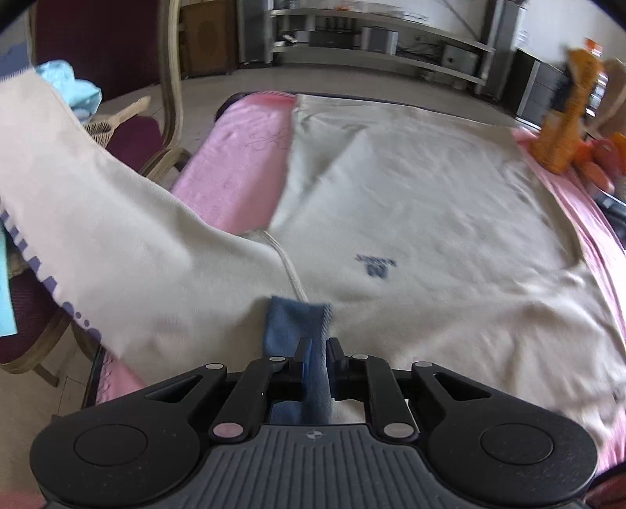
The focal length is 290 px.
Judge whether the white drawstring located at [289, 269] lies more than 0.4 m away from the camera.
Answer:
No.
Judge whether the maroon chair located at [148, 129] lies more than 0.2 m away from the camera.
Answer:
Yes.
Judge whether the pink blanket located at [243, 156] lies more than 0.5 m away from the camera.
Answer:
No.
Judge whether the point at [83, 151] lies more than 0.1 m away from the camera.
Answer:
Yes.
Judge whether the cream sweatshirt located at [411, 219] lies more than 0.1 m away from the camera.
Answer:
Yes.
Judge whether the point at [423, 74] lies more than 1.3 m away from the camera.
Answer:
Yes.
